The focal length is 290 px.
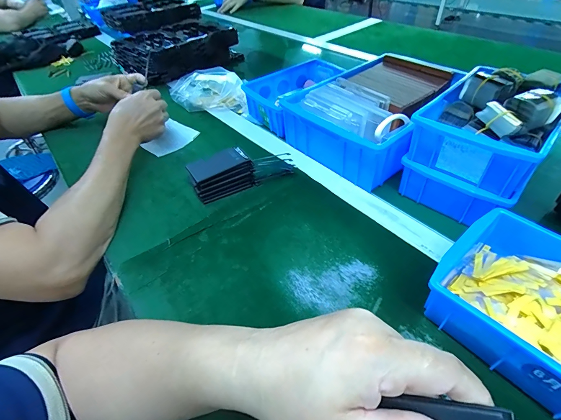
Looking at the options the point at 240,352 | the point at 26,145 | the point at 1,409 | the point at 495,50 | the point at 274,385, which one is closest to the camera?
the point at 274,385

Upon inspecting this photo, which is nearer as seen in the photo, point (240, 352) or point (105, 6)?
point (240, 352)

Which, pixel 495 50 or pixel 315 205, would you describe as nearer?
pixel 315 205

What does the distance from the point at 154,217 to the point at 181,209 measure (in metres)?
0.038

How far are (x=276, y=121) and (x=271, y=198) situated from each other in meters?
0.186

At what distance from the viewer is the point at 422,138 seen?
355 mm

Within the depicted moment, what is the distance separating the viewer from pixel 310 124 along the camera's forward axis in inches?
17.62

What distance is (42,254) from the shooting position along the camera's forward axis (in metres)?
0.324

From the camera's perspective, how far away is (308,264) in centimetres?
35.3

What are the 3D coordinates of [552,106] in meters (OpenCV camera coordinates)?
(0.299, -0.113, 0.323)

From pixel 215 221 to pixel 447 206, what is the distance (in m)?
0.308

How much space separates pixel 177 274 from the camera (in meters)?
0.353

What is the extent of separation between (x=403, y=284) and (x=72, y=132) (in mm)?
731

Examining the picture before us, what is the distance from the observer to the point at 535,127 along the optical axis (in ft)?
1.090

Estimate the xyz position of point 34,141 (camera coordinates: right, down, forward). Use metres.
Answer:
(-1.550, -0.433, 1.853)

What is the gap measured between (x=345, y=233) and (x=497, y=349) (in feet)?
0.617

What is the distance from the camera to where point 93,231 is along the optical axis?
1.197ft

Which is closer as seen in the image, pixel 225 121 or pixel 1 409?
pixel 1 409

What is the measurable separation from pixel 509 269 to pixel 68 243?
470 millimetres

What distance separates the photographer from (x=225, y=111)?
635mm

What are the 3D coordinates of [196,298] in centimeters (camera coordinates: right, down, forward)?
(-9.5, 10.0, 33.2)

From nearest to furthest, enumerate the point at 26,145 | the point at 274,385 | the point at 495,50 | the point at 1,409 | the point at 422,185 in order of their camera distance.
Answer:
the point at 274,385 < the point at 1,409 < the point at 422,185 < the point at 495,50 < the point at 26,145

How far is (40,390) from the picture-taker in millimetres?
215
